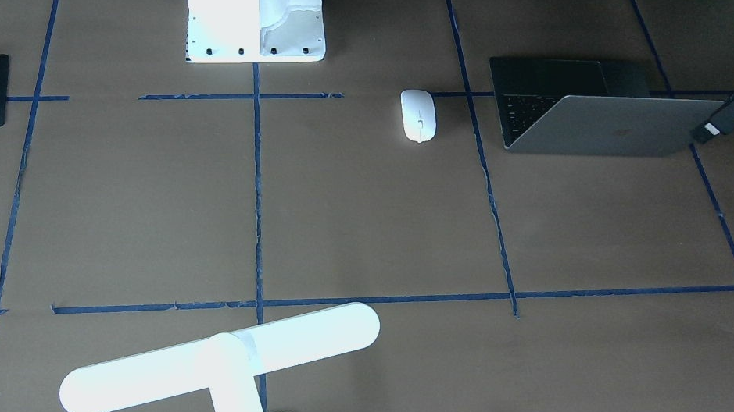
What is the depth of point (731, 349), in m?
0.842
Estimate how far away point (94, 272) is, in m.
0.846
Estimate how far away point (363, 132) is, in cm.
97.5
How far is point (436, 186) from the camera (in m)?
0.934
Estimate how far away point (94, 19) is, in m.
1.063
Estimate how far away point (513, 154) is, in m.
0.968
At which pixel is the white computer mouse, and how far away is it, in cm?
(417, 106), 97.5 cm
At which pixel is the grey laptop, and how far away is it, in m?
(562, 107), 0.780 m
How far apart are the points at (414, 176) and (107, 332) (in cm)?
56.6
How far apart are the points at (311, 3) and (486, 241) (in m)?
0.575
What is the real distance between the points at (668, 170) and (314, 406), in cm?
76.4
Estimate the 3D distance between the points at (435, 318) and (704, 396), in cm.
41.2
